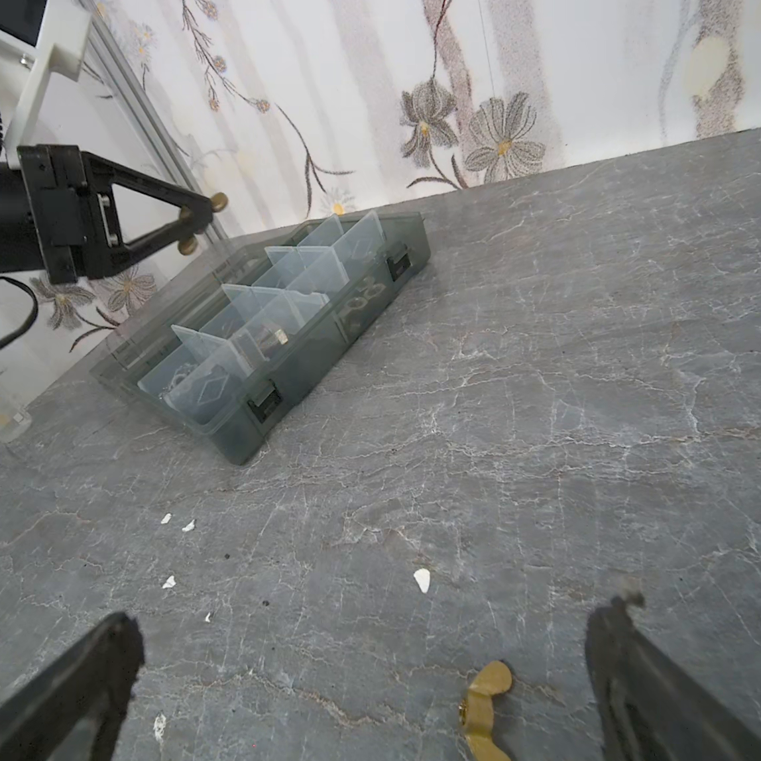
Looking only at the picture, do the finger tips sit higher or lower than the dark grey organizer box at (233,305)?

Lower.

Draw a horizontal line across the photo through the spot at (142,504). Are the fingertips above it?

No.

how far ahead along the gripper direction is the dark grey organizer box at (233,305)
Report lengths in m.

0.393 metres.

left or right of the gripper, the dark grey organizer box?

Left.

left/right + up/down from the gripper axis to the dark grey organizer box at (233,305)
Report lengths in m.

Left: 0.129 metres and down: 0.051 metres.

